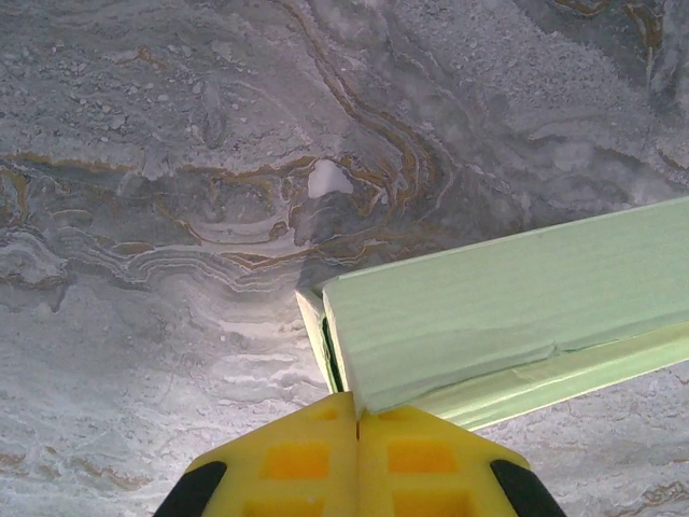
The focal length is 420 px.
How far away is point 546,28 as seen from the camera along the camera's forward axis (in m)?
0.22

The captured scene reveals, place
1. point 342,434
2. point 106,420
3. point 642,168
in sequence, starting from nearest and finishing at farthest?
point 342,434 < point 106,420 < point 642,168

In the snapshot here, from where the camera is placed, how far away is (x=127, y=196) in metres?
0.19

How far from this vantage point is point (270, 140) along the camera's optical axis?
0.20 meters

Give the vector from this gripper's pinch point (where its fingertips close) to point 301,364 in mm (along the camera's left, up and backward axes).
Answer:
(25, -16, -112)

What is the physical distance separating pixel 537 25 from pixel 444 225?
117 mm

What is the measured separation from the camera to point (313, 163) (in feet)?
0.66

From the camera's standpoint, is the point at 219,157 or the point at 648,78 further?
the point at 648,78

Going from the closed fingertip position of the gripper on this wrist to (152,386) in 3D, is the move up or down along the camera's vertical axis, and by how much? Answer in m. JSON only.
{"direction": "down", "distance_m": 0.023}

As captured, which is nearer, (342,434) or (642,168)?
(342,434)

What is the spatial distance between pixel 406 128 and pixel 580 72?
0.10 meters

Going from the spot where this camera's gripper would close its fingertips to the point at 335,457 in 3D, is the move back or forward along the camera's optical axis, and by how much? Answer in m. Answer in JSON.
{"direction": "back", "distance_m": 0.027}

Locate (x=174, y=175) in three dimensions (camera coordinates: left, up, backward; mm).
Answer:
(80, 38, -191)

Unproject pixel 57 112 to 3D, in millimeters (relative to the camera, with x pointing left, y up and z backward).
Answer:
(127, 64, -182)

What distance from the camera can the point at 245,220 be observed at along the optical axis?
19.8 centimetres

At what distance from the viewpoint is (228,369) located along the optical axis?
199 millimetres

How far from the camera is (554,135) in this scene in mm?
224

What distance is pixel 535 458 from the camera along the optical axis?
23.0 cm

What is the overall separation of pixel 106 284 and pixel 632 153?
0.28 m

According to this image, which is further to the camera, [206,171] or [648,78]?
[648,78]

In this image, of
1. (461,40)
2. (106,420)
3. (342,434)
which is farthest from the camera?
(461,40)

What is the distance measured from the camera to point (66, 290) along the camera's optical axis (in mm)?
185

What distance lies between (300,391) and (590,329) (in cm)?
13.9

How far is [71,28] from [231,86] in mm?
71

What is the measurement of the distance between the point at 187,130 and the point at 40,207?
72mm

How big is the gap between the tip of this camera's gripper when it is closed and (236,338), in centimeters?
12.0

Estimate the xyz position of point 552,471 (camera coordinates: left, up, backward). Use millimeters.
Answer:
(-113, -117, -232)
